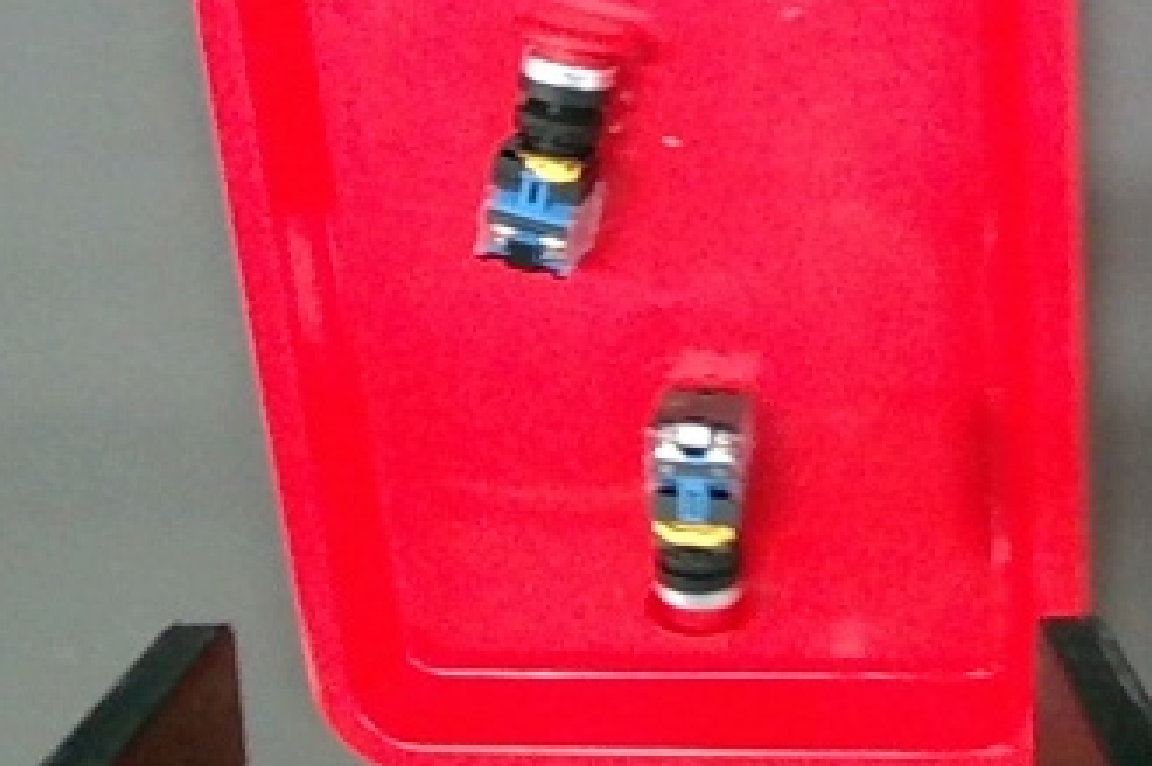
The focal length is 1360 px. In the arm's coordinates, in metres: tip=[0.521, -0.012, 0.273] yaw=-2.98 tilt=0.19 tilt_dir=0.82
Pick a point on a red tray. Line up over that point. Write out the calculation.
Red tray: at (838, 155)
Spot straight below the gripper: (827, 214)
Offset right in the picture: about 0.004 m
Offset up in the picture: about 0.019 m
Picture right, in the arm's axes = (cos(yaw), sin(yaw)) = (cos(-2.98), sin(-2.98)) = (-0.987, -0.161)
Picture up, in the arm's axes = (-sin(yaw), cos(yaw)) = (0.161, -0.987)
Move = offset right * picture right + offset up * picture up = 0.004 * (-0.987, -0.161) + 0.019 * (0.161, -0.987) = (-0.001, -0.019) m
New position = tip + move = (0.521, -0.012) + (-0.001, -0.019) = (0.520, -0.031) m
Distance to move = sqrt((-0.001)^2 + (-0.019)^2) = 0.019 m
Lined up before moving (within 0.02 m)? 0.019 < 0.02, so yes
